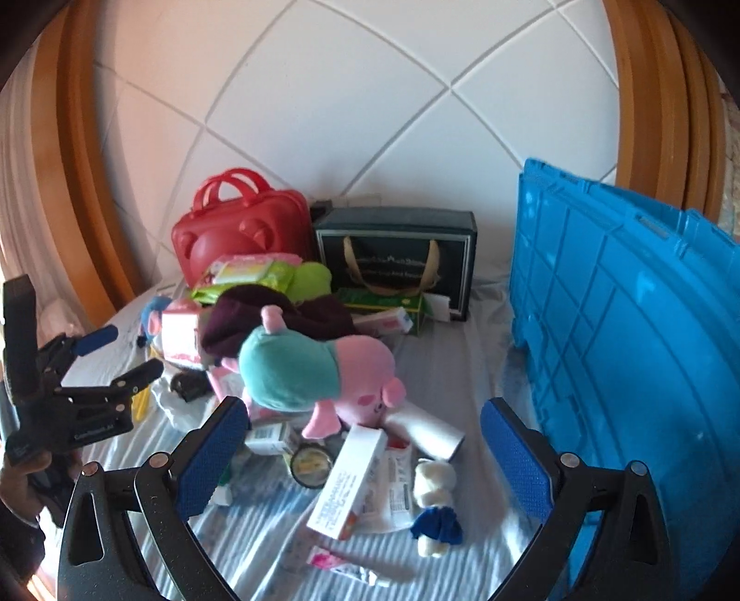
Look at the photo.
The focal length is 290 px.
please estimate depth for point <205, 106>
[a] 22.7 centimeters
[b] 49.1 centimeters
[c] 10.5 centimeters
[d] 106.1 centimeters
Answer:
[b]
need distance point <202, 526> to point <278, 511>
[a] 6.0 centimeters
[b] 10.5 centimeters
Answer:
[b]
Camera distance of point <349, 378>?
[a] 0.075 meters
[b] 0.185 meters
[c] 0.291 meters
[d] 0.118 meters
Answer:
[c]
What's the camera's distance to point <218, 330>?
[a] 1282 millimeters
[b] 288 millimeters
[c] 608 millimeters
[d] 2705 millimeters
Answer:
[b]
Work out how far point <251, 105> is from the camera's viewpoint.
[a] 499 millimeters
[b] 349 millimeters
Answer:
[a]
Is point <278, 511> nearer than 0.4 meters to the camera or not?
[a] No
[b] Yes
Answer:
[b]
